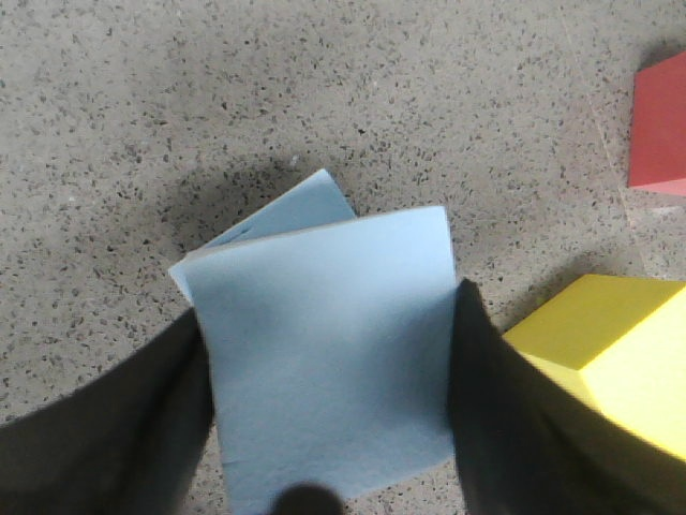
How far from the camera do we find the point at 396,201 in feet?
0.793

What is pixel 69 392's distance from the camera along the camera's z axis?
0.686 feet

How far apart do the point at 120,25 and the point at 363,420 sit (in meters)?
0.189

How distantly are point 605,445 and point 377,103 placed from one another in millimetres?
193

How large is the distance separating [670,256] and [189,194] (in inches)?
9.48

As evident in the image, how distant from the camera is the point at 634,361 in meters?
0.194

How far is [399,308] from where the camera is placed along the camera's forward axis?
11.4 cm

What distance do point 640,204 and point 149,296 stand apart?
24.1cm

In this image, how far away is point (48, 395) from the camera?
0.679 ft

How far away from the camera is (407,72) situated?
0.245 metres

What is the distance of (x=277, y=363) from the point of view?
108 millimetres

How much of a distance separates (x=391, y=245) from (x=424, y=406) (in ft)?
0.120

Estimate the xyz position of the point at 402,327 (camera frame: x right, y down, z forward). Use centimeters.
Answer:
(1.3, 2.0, 11.4)

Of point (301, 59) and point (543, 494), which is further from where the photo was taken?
point (301, 59)

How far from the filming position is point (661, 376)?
0.646 ft

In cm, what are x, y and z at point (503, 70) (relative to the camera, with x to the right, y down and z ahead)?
(7.7, -7.9, 25.6)

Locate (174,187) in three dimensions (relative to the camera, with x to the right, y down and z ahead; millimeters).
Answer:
(-71, -19, 220)

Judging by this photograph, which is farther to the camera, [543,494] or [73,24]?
[73,24]

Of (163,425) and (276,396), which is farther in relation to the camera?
(276,396)

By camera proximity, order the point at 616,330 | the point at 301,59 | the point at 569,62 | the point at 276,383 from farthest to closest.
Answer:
the point at 569,62 > the point at 301,59 > the point at 616,330 > the point at 276,383

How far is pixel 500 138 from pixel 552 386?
18.8 centimetres

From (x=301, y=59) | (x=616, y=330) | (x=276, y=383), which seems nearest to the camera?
(x=276, y=383)

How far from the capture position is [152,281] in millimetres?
217
